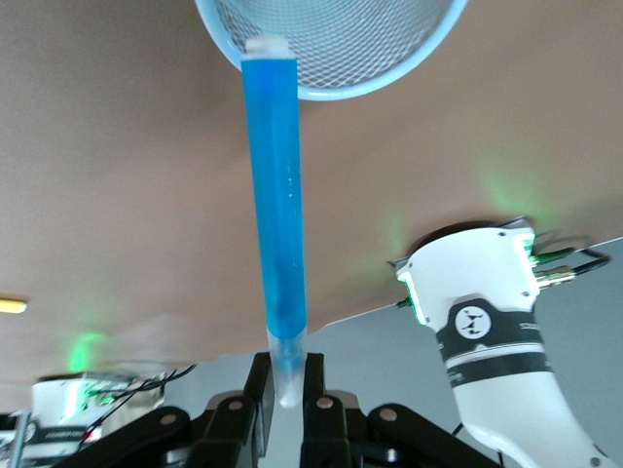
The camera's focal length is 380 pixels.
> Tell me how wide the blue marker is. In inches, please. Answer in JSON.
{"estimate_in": 0.5}
